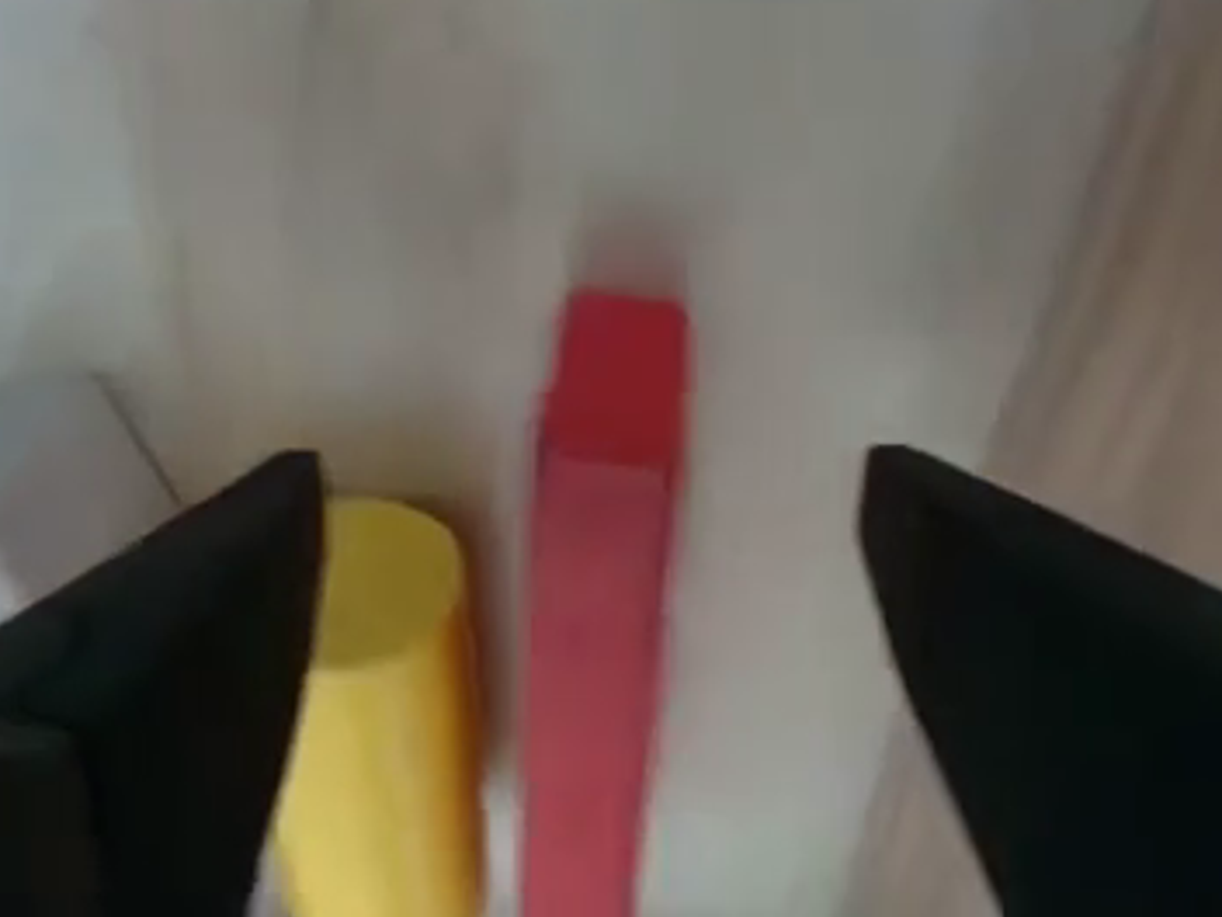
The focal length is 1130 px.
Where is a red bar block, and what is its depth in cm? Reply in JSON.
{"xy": [609, 432], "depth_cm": 10.2}
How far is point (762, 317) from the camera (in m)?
0.121
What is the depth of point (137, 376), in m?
0.141
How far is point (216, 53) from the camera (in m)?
0.118
